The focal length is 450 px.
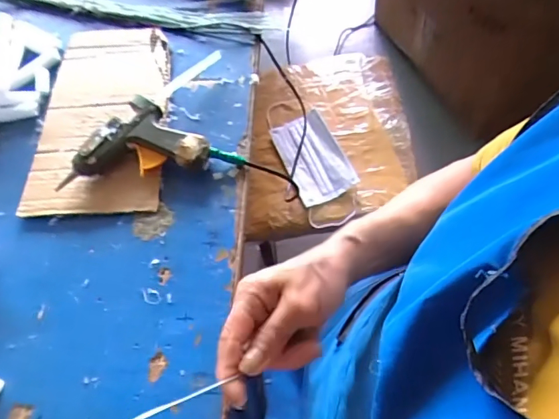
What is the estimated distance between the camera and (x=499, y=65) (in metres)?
1.089

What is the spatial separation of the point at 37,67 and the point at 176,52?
0.580 feet

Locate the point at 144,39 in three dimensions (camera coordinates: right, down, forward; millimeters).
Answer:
(-174, -221, 587)

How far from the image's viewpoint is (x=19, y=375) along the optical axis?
40.5 cm

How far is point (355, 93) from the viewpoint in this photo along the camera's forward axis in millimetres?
783

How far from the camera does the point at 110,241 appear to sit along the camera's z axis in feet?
1.506

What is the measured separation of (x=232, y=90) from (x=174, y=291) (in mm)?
255

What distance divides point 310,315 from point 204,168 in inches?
9.47

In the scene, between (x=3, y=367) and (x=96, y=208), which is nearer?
(x=3, y=367)

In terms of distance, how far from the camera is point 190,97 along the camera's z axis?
54.4cm

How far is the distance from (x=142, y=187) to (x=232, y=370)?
0.252 m

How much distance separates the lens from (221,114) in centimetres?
53.1

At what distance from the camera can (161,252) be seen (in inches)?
17.66

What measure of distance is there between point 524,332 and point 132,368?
1.046 ft

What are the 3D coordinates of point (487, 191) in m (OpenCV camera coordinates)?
(0.133, -0.011, 0.283)

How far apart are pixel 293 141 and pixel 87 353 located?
45.8cm

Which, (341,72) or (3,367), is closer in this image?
(3,367)

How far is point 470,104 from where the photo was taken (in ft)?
3.972

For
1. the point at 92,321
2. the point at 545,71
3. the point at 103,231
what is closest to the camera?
the point at 92,321

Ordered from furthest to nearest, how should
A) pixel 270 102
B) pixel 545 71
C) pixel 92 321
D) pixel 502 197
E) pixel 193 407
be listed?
pixel 545 71, pixel 270 102, pixel 92 321, pixel 193 407, pixel 502 197

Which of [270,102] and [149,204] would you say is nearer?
[149,204]

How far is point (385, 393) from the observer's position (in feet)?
0.825

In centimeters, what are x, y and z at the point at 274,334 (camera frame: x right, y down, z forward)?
(-0.3, 8.4, 30.1)
